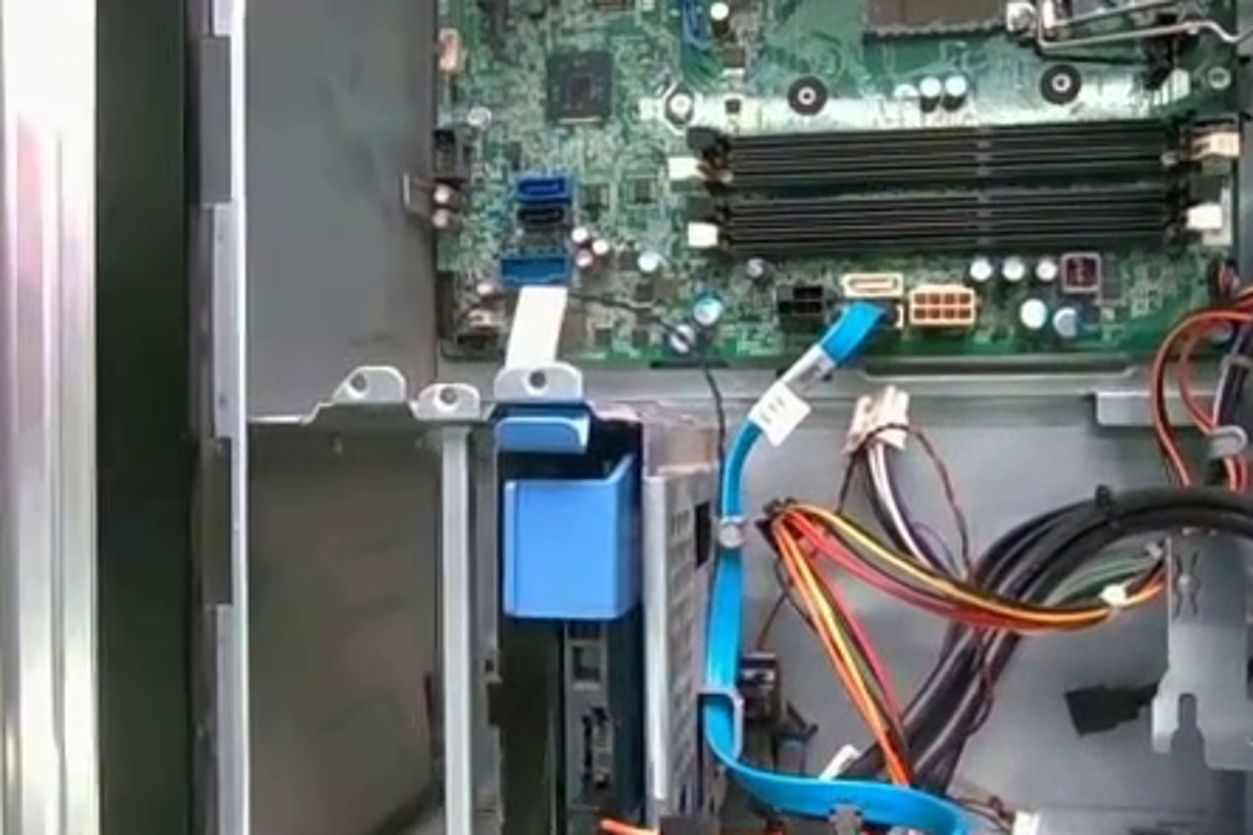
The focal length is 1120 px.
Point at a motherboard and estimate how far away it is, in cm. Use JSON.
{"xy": [816, 29], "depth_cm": 34.0}
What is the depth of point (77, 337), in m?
0.40
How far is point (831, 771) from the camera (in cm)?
28.7
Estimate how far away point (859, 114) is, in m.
0.34
